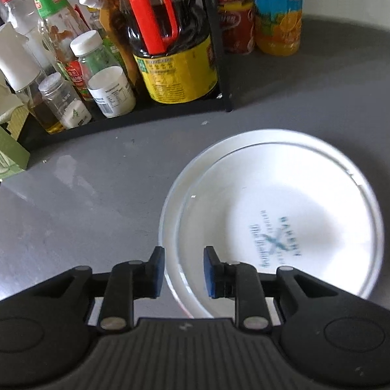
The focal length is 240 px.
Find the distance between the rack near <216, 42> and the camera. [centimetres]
22 cm or so.
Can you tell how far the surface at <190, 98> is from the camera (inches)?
The surface at <190, 98> sits about 11 in away.
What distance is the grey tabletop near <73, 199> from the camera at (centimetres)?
Maybe 29 cm.
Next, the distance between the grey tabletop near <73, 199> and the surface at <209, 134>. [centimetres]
Just about 20 cm.
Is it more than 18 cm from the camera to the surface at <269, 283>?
no
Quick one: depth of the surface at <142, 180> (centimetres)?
That's 29 cm.
